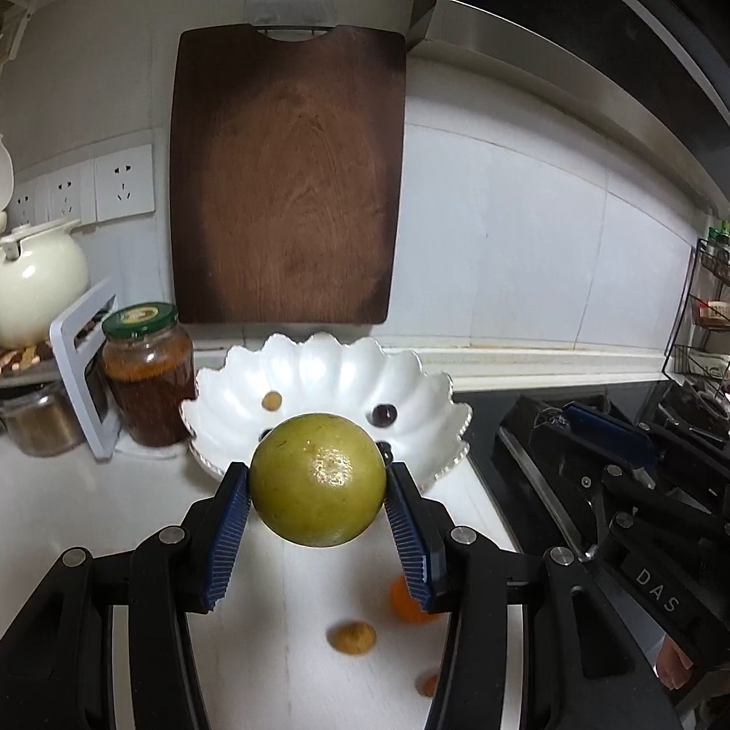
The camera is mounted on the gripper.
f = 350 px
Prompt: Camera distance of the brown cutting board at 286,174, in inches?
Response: I'd say 13.3 in.

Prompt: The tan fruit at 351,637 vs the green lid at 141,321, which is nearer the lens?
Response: The tan fruit is closer.

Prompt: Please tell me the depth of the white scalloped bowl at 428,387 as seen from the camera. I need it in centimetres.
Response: The camera is 39.3 cm from the white scalloped bowl at 428,387.

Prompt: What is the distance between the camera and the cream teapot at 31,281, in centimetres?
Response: 25.5 cm.

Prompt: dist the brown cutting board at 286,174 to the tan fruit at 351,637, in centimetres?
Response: About 43.3 cm, straight-line.

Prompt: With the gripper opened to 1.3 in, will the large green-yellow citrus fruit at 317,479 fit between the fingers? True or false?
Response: false

